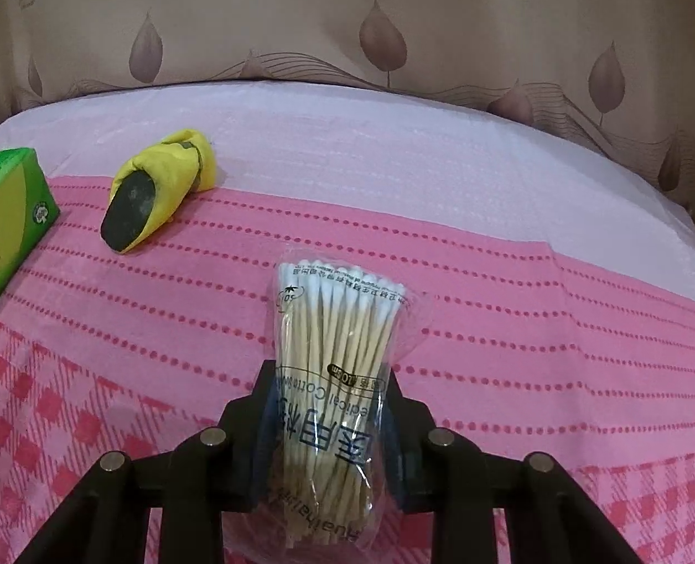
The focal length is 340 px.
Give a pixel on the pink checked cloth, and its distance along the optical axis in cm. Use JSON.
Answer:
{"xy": [551, 354], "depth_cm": 13.8}

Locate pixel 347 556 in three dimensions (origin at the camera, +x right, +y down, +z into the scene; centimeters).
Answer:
(0.2, 8.8, 8.3)

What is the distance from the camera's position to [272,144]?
9.24 inches

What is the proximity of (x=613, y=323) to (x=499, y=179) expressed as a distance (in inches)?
5.26

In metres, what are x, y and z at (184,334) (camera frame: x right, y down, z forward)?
(-0.068, 0.022, 0.130)

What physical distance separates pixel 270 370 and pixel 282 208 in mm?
109

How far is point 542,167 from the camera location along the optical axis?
0.259m

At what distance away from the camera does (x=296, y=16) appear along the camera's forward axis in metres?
0.268

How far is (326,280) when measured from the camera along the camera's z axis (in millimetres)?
121

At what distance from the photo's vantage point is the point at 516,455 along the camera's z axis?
108 mm

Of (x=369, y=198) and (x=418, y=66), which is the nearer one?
(x=369, y=198)

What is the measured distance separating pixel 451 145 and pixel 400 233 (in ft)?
0.422

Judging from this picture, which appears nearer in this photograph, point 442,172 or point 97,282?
point 97,282

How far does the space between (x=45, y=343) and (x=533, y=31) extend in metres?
0.442

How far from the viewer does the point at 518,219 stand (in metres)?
0.204

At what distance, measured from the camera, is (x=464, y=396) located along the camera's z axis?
124mm

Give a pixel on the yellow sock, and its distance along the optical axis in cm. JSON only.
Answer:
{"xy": [158, 188], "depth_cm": 15.7}

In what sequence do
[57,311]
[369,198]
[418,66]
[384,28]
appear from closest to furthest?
[57,311] → [369,198] → [384,28] → [418,66]

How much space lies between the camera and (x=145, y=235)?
0.154m
